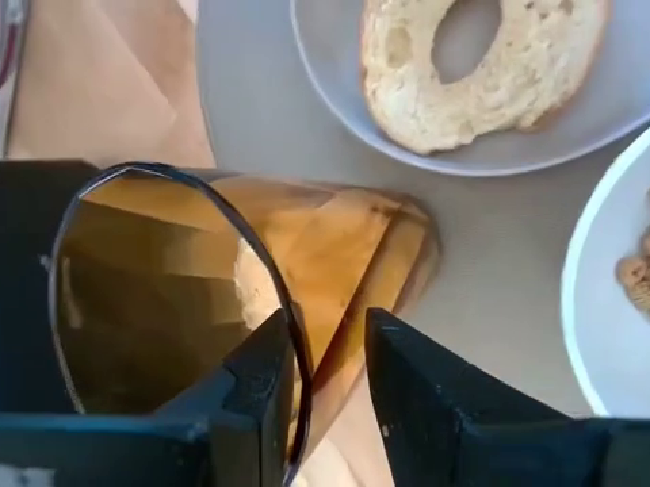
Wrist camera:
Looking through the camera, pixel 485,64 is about 7.8 inches away.
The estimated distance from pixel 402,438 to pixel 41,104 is 15.1 inches.
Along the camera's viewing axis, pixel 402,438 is 3.2 inches out.
